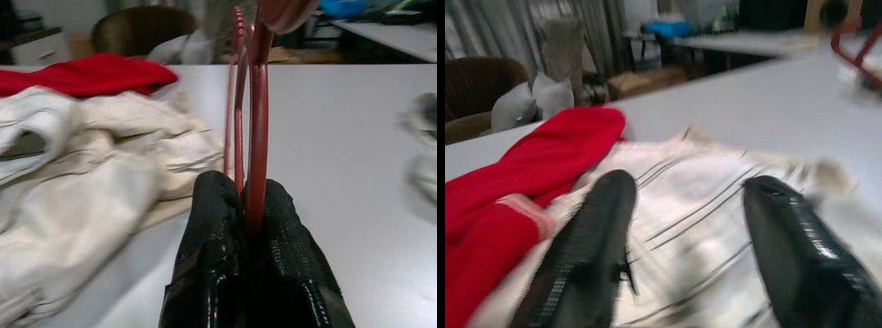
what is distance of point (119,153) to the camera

26.4 cm.

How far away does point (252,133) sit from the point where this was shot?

6.4 cm.

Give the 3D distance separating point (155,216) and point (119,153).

6.9 cm.

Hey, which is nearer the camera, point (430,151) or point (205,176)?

Point (205,176).

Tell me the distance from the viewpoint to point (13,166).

22.7 cm.

